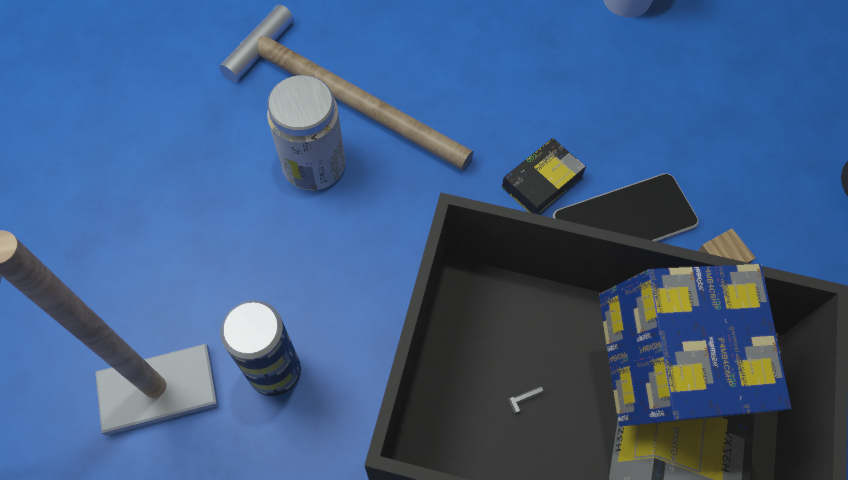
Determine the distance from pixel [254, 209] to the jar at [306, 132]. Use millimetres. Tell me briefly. Close to 138 millimeters.
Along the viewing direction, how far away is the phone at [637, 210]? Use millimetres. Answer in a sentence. The depth is 865 millimeters.
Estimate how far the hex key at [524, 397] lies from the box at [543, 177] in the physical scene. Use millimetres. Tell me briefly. Close to 243 millimeters.
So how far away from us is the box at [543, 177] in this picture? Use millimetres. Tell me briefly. Somewhere near 862 millimeters.
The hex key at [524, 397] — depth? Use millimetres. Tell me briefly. 772 millimeters.
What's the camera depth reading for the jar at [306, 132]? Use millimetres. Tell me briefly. Roughly 774 millimeters.
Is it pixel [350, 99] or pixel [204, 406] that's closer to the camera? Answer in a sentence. Pixel [204, 406] is in front.
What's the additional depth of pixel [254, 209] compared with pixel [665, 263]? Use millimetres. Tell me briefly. Looks like 131 millimeters.
